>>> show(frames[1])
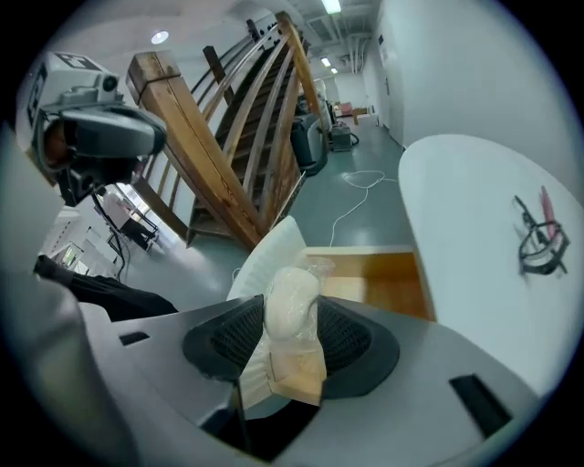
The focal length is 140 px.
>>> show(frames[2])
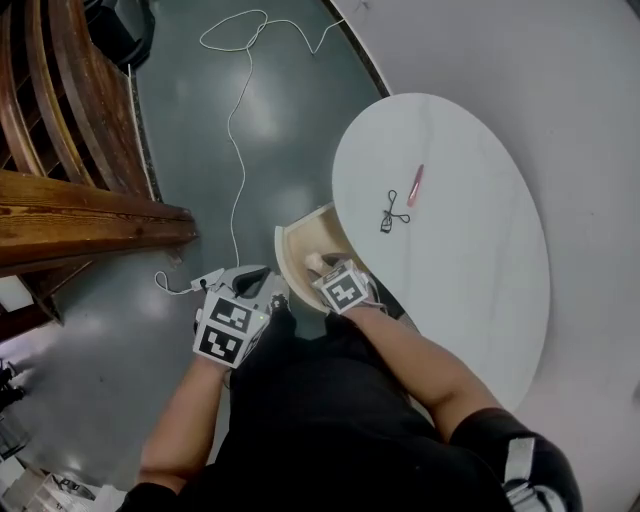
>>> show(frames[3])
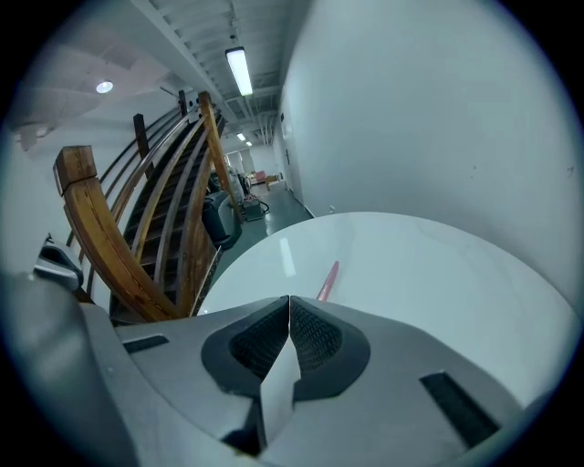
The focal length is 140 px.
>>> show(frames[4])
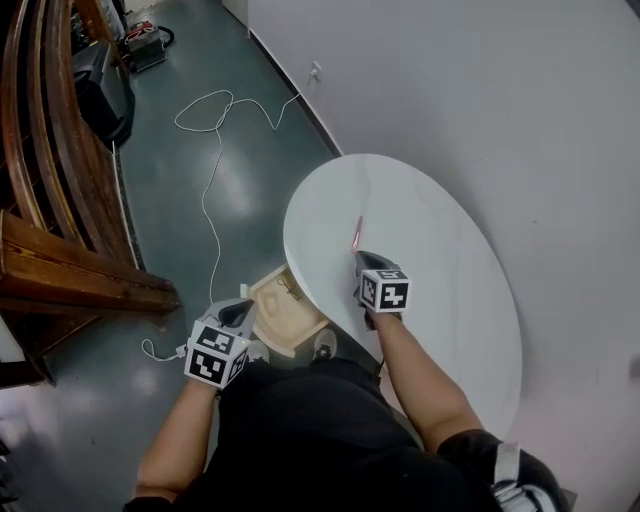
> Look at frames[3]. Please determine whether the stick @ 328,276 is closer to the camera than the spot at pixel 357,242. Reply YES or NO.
YES
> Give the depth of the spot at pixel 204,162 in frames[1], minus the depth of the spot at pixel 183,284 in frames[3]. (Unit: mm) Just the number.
-455
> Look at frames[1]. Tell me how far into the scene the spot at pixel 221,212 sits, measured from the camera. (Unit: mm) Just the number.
594
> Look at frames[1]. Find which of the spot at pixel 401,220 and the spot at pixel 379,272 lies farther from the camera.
spot at pixel 401,220
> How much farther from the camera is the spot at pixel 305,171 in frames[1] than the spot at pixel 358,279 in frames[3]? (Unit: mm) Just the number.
1440
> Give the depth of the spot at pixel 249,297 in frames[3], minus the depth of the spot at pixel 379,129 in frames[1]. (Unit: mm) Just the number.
-2290
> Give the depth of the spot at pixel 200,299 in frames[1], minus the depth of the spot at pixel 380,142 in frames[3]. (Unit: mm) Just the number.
523
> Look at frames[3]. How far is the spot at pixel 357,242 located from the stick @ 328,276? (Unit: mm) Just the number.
111
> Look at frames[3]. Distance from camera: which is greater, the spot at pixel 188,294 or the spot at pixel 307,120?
spot at pixel 307,120
